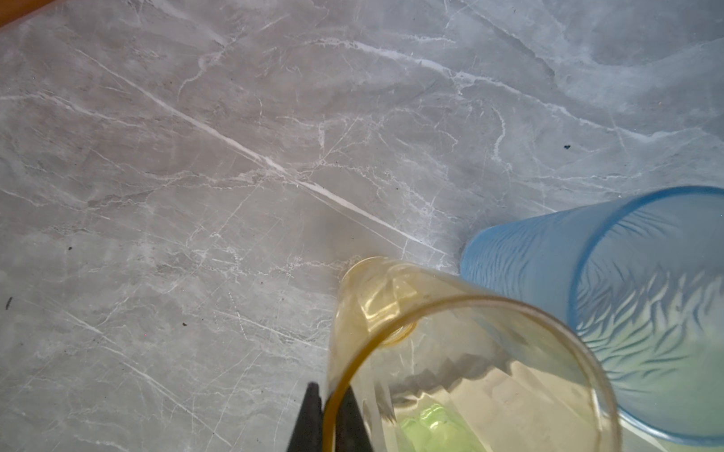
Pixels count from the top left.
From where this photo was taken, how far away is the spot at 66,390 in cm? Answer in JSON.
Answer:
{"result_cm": 24.5}
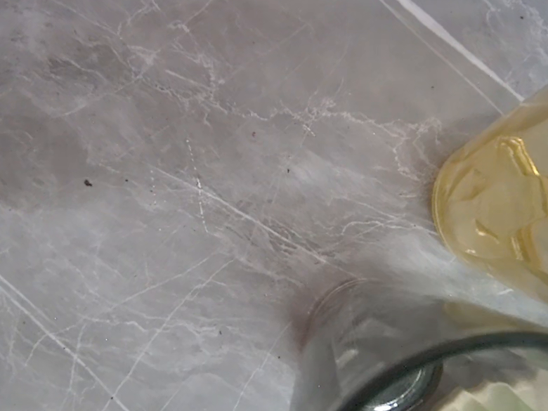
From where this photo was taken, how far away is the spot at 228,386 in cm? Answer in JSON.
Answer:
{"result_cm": 21.5}
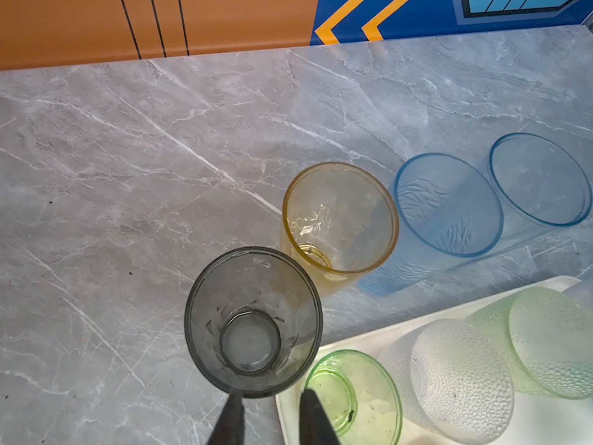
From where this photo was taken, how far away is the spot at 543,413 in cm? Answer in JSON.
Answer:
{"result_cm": 32.5}
